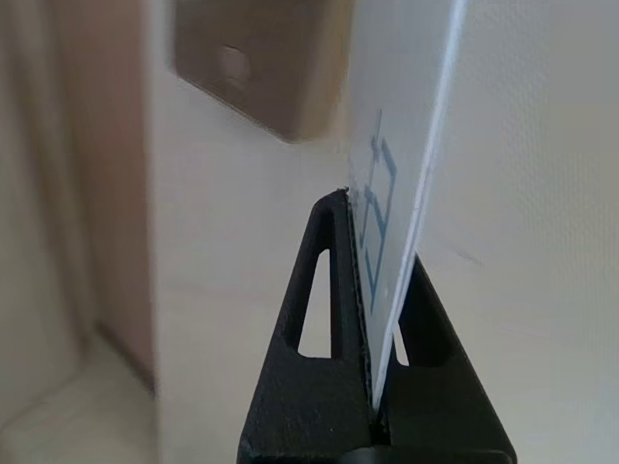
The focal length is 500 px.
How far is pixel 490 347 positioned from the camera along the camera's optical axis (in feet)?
0.625

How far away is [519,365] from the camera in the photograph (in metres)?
0.188

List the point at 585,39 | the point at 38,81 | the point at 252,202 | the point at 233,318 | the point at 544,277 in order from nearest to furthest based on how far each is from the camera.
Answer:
the point at 585,39
the point at 544,277
the point at 252,202
the point at 233,318
the point at 38,81

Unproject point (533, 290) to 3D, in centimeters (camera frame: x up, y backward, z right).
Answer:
(-2.0, -16.9, 7.6)

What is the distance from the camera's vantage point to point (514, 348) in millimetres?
186

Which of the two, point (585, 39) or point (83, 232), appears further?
point (83, 232)

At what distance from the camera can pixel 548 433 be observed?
19.8 centimetres

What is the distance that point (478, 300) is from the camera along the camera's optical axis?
0.597 ft

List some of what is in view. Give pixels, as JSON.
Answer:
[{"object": "sign", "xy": [402, 125]}, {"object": "backplate", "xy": [262, 40]}]

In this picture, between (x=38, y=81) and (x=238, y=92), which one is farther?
(x=38, y=81)

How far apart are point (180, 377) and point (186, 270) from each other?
168mm

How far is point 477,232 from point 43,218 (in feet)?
2.085

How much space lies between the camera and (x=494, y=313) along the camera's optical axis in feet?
0.597

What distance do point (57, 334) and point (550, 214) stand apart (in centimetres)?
85.7

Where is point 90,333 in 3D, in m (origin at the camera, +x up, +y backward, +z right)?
(-0.196, -0.934, -0.424)

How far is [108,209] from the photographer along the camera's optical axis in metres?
0.686

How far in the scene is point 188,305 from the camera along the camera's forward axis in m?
0.350

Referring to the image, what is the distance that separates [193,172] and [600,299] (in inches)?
7.51
